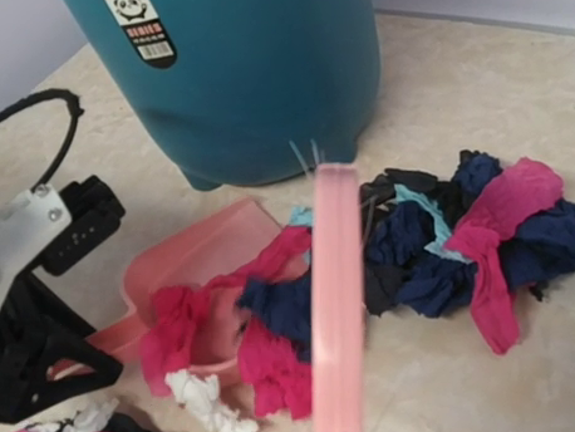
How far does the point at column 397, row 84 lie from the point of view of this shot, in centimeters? 56.6cm.
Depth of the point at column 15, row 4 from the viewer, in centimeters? 81.1cm.
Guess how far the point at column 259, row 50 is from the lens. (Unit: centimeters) 40.5cm.
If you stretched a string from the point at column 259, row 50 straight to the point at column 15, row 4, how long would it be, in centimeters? 56.5cm.
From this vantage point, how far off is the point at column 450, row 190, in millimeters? 407mm.
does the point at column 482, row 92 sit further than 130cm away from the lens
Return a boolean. False
